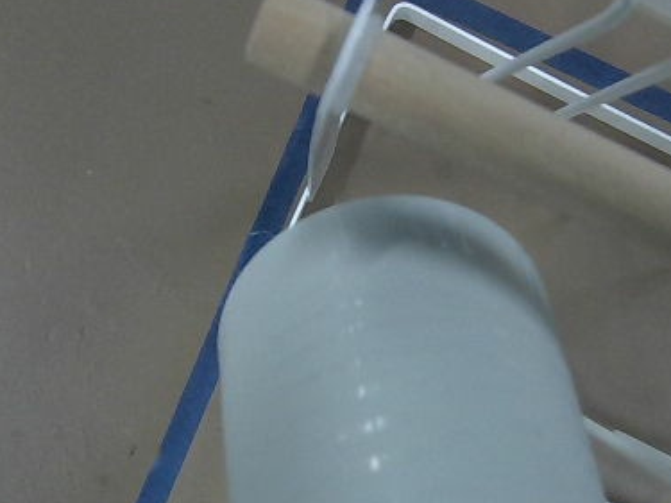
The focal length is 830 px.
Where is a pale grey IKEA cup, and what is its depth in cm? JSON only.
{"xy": [417, 482], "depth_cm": 11.9}
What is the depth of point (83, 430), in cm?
29.9
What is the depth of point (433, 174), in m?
0.303
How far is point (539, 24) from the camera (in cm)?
30.4
